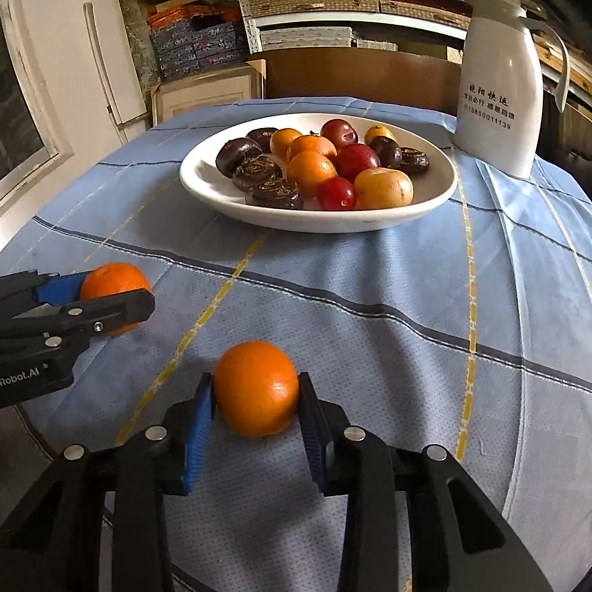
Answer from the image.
Input: Determine the physical width of the smaller orange. A rough figure will do. Don't use digits.
Output: Three centimetres
Input: Tell me the distance from the viewpoint to the smaller orange. A rough figure will do. Don't use digits.
Output: Ten centimetres
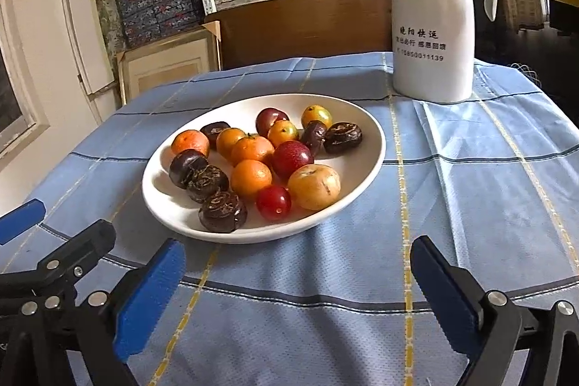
Input: Determine the physical width of one of the fruits. A rough figure will do. Don't use digits.
Output: Four centimetres
Input: Tell me the distance from the viewpoint to the worktop. A rough figure will do. Don't use digits.
Output: Twenty centimetres
